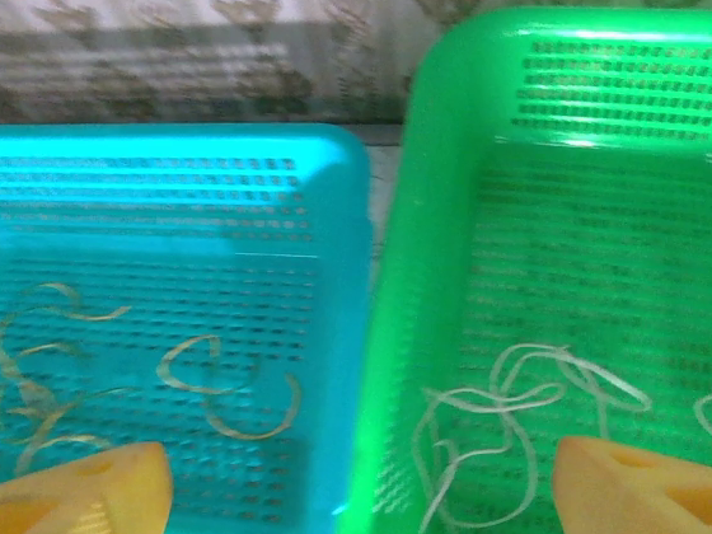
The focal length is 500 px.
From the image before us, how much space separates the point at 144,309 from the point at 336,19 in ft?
0.82

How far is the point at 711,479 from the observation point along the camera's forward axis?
0.235 ft

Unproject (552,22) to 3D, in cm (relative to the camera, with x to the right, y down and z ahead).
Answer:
(12.4, -15.5, 31.3)

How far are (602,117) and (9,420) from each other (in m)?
0.47

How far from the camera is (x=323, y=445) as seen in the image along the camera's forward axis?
8.32 inches

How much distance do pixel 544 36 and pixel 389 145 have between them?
0.15m

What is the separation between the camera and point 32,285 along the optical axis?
38.3 centimetres

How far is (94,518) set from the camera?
2.67 inches

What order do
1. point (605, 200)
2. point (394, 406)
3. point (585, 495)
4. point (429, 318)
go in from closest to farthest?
point (585, 495)
point (394, 406)
point (429, 318)
point (605, 200)

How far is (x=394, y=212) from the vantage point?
0.27 metres

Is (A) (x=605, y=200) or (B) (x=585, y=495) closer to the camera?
(B) (x=585, y=495)

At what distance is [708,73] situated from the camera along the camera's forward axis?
1.033ft

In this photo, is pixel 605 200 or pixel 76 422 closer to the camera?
pixel 76 422

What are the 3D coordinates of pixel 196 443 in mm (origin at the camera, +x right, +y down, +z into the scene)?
(-104, 114, 319)

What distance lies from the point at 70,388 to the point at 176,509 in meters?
0.12

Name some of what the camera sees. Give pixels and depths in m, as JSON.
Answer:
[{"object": "green basket", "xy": [607, 28], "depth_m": 0.308}, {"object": "teal basket", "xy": [200, 143], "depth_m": 0.297}]

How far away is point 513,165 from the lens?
1.226 feet

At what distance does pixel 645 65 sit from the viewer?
0.32 meters
